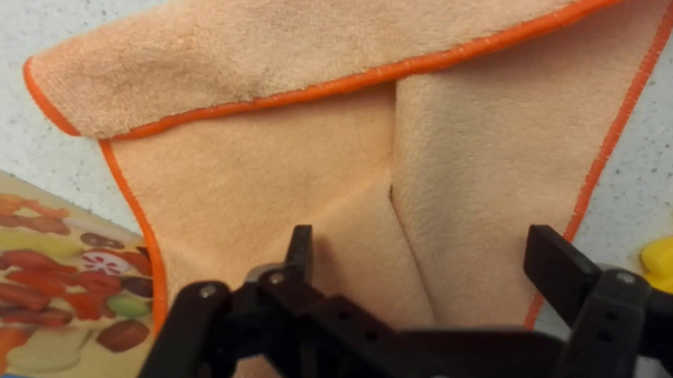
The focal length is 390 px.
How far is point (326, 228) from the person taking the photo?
0.173 m

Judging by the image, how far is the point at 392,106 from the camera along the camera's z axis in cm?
17.1

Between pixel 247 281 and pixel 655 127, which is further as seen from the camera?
pixel 655 127

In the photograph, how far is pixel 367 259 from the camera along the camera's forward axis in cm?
17.1

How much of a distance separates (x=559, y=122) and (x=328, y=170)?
101mm

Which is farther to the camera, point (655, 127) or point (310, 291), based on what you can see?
point (655, 127)

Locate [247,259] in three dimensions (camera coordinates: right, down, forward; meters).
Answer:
(-0.043, 0.034, 0.190)

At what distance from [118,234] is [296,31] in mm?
135

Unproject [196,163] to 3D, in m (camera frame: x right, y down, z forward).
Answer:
(-0.066, -0.012, 0.187)

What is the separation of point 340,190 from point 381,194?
2.0 centimetres

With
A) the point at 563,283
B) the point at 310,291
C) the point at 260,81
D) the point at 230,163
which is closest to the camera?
the point at 310,291

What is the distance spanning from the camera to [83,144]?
7.61 inches

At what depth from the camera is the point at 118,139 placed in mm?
186

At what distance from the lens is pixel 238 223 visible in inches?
7.44

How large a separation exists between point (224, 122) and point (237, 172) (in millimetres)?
24

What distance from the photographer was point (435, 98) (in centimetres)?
15.7

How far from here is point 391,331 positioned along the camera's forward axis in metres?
0.087

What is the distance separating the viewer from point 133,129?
0.591 ft

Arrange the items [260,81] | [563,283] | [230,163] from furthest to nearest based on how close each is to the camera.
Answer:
[230,163], [260,81], [563,283]

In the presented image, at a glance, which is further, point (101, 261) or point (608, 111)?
point (101, 261)

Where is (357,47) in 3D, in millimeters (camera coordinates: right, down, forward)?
(8, -56, 157)

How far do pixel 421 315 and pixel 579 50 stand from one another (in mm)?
130

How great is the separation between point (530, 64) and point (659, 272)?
108 millimetres
